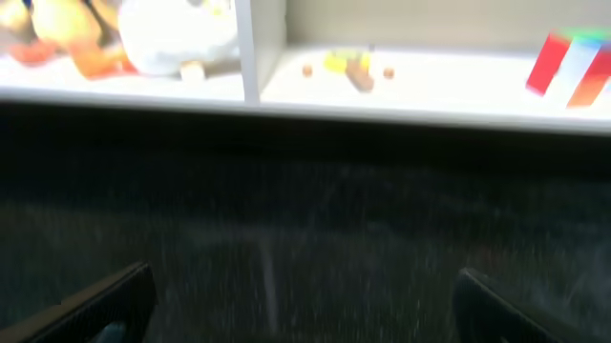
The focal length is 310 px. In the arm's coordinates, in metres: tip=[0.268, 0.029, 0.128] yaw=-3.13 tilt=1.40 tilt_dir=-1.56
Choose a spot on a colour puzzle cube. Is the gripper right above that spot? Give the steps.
Colour puzzle cube: at (574, 60)
Spot straight below the gripper: below the picture
Offset right in the picture ≈ 0.214 m
Offset up in the picture ≈ 0.199 m
Picture right, in the arm's axes = (cos(yaw), sin(yaw)) = (cos(-3.13), sin(-3.13)) = (-1.000, -0.012)
Picture up, in the arm's axes = (-sin(yaw), cos(yaw)) = (0.012, -1.000)
Move = offset right · picture right + offset up · picture up = 0.214 · (-1.000, -0.012) + 0.199 · (0.012, -1.000) = (-0.212, -0.202) m
New position = tip + move = (0.268, 0.029) + (-0.212, -0.202) = (0.056, -0.173) m
Length of the move = √((-0.212)² + (-0.202)²) = 0.293 m
Lined up (within 0.02 m)? 0.293 ≥ 0.02, so no
